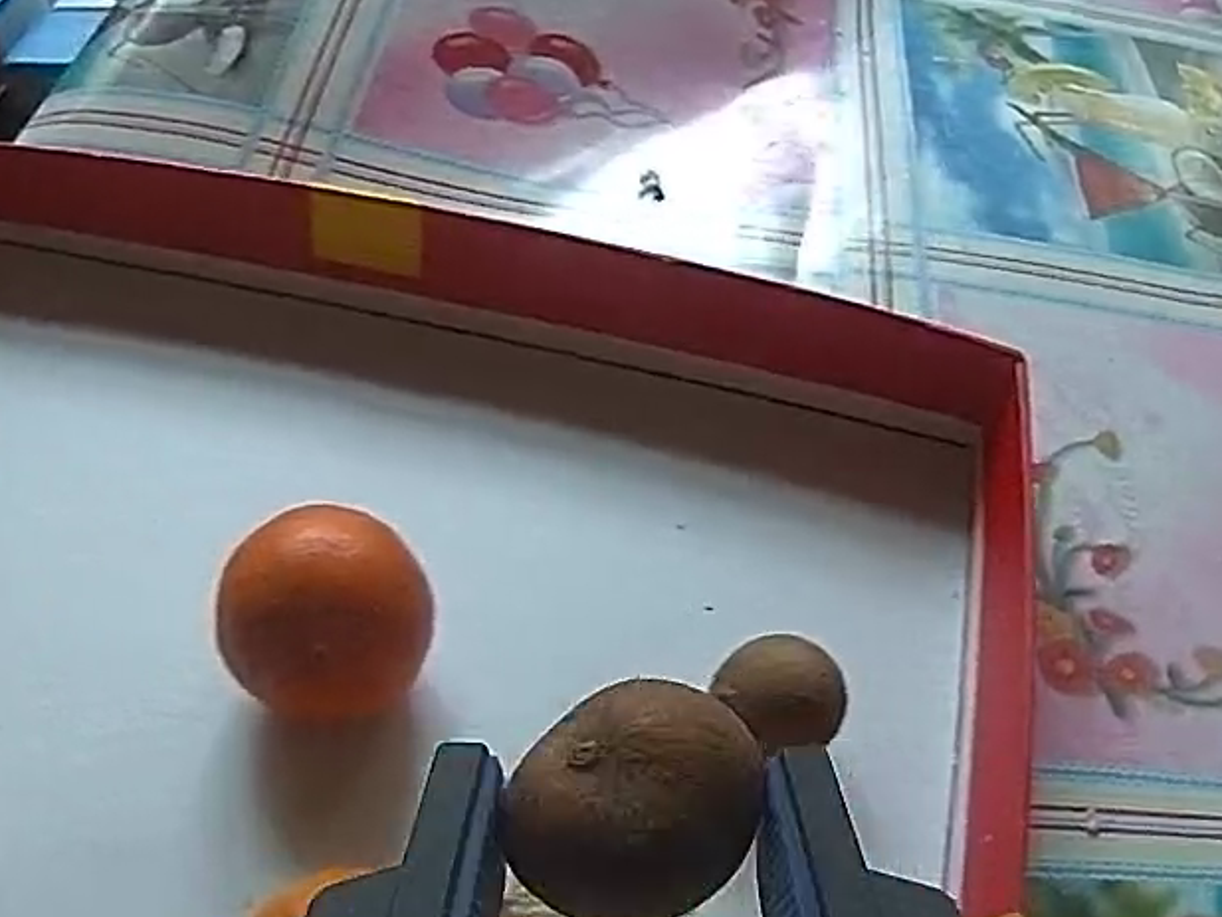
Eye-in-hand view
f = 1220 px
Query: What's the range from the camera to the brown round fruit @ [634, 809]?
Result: Estimated at 11.2 cm.
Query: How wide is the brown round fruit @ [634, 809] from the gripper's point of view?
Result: It measures about 2.6 cm.
